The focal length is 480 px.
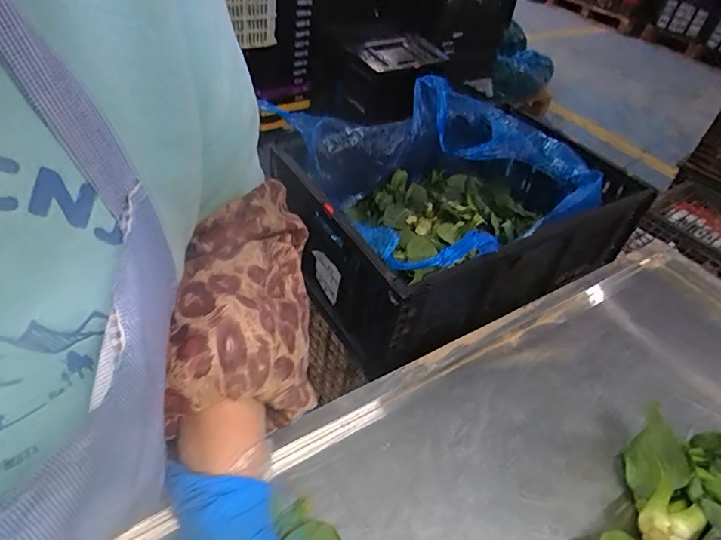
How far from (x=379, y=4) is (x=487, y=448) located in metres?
2.031

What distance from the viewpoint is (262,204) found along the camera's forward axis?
1.078 feet

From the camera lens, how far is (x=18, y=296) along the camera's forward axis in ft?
0.547

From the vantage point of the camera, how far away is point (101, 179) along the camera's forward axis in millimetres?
186

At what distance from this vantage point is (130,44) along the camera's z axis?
18.8 centimetres

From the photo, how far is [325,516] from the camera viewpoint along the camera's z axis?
1.266 ft

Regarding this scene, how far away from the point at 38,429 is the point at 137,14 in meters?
0.169

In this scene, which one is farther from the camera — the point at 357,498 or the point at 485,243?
the point at 485,243

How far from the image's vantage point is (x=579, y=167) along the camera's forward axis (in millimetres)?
906

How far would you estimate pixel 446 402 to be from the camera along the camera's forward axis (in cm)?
48.5

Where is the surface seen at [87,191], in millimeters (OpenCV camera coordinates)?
(-106, -30, 182)

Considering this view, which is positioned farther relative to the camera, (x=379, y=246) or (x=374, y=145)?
(x=374, y=145)

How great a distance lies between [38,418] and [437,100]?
855 mm

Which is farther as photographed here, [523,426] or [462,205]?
[462,205]

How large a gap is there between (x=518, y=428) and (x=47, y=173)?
0.447 metres

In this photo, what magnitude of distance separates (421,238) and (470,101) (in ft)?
1.100

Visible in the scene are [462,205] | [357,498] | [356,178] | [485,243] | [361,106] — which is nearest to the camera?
[357,498]

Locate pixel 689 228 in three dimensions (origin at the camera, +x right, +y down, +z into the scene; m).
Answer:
(0.966, -0.123, 1.435)

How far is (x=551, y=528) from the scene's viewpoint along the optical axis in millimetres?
403

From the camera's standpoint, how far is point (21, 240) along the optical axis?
0.538 feet

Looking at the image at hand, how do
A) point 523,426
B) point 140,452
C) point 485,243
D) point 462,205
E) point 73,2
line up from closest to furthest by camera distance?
point 73,2
point 140,452
point 523,426
point 485,243
point 462,205

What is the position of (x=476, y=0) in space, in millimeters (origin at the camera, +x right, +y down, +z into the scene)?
(522, -1212, 2161)

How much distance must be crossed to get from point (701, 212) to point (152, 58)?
1.803 m
